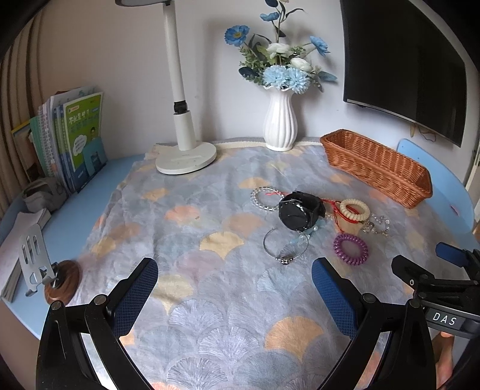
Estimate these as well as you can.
Operator: open gripper how much for the black watch at [300, 210]?
Robot: Approx. 62 millimeters.
Operator: From this vantage point, how far off is the brown wicker basket at [375, 164]?
Robot: Approx. 280 millimeters.
